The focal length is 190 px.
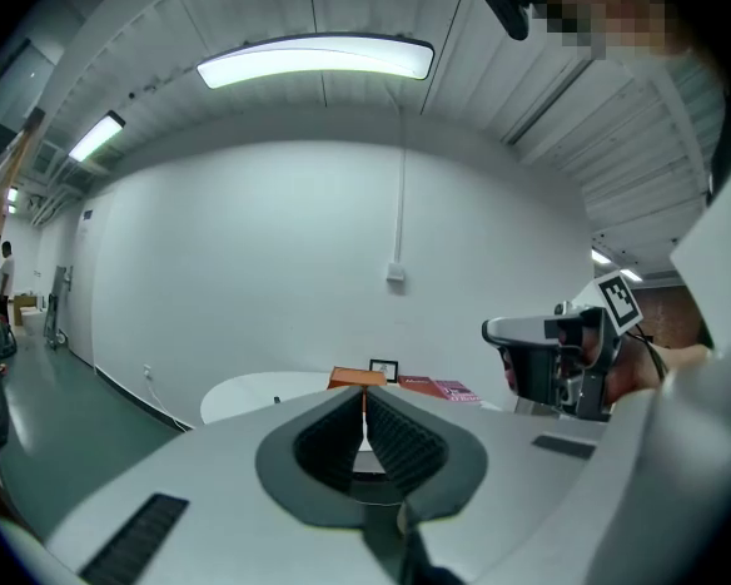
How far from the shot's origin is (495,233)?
1079 millimetres

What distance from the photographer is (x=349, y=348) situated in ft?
3.21

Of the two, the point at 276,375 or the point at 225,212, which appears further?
the point at 225,212

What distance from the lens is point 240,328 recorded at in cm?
95.0

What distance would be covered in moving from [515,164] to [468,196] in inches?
26.99

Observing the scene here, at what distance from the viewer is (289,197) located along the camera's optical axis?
1.01 meters

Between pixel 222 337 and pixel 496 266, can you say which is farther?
pixel 496 266

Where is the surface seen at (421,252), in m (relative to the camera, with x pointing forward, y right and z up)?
(1.037, 0.315, 0.226)

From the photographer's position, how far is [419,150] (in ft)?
3.57

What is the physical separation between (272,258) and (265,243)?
0.10m

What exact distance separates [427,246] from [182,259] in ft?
5.19

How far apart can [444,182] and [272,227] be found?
1110mm

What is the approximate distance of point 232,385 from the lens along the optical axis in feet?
2.05

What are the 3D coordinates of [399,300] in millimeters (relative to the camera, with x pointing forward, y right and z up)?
(1013, 186, -41)

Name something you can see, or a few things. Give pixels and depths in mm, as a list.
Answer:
- orange box (358, 377): 791 mm

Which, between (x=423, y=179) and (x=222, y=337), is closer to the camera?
(x=222, y=337)

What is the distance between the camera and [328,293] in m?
0.99

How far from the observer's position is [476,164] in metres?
1.11
